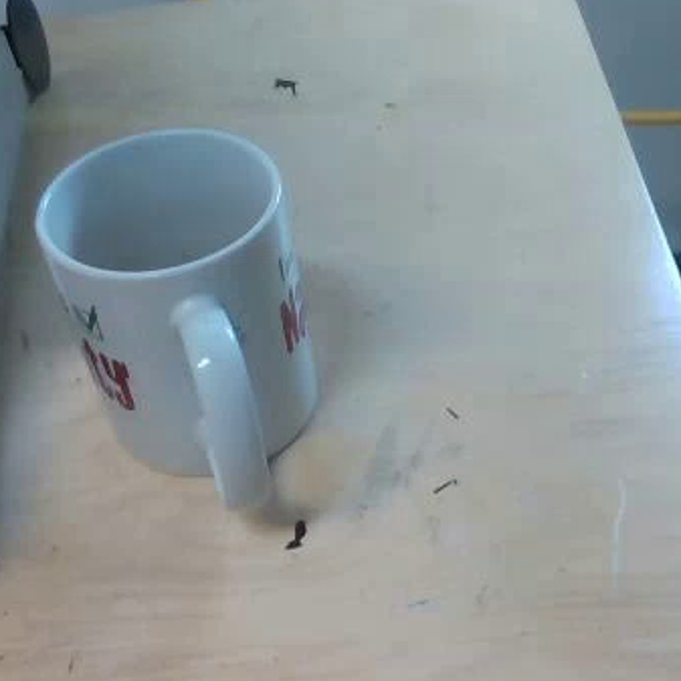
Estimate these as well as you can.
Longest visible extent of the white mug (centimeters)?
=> 12.2 cm
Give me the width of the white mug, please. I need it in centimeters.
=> 7.8 cm
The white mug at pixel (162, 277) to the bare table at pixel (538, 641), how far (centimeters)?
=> 16.4 cm
